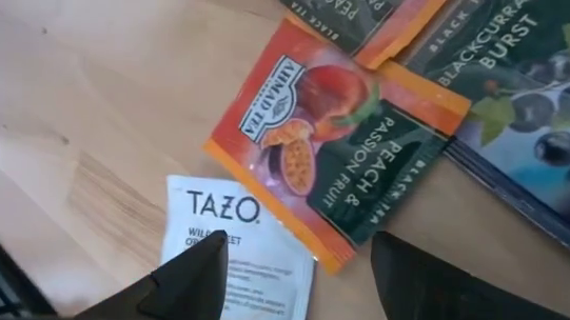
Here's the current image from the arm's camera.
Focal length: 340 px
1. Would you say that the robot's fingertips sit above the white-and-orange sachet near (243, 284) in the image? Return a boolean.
True
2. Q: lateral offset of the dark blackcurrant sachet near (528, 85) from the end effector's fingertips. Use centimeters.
5.8 to the right
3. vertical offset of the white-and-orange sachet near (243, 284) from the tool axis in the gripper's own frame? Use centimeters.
2.4 down
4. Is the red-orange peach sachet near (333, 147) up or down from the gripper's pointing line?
up
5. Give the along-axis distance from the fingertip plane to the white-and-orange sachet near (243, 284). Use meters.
0.013
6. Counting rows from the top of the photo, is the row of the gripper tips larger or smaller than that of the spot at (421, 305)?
Smaller
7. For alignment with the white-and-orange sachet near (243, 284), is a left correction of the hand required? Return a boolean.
True
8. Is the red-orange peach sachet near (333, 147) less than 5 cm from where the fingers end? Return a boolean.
True
